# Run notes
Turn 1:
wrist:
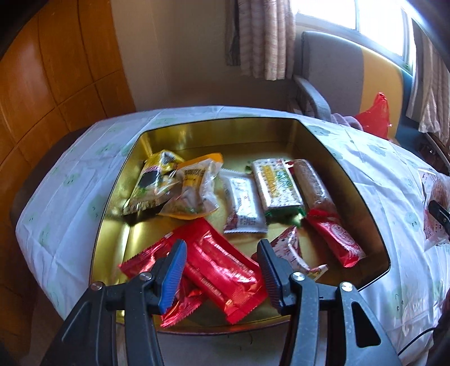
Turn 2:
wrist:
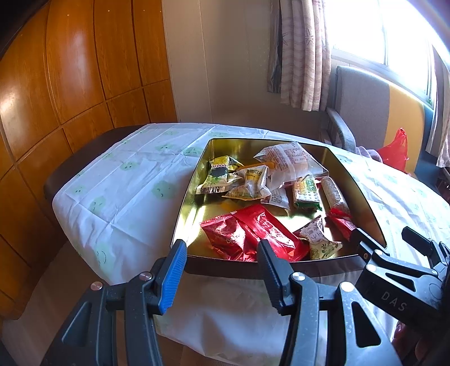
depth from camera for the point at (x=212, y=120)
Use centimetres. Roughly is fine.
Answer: 156
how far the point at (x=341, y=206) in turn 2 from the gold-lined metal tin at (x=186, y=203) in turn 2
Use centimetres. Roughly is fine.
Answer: 24
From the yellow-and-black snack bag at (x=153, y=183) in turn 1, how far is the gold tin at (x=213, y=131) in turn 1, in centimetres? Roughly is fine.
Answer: 14
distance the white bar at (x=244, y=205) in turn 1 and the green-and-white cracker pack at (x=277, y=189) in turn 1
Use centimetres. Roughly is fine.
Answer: 5
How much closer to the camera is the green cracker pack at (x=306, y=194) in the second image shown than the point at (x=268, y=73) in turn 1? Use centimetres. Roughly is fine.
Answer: 48
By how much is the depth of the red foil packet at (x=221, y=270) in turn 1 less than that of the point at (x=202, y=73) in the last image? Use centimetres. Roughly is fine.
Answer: 112
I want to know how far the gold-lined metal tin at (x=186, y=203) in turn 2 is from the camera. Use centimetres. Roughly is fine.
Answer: 23
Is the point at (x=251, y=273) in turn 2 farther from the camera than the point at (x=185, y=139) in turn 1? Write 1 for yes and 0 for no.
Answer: 0
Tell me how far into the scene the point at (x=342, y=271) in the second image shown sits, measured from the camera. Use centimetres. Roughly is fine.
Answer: 17
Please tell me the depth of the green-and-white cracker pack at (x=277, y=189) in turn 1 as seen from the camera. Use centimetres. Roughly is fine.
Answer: 20
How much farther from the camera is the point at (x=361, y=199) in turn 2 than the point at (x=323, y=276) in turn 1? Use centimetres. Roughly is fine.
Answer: 7
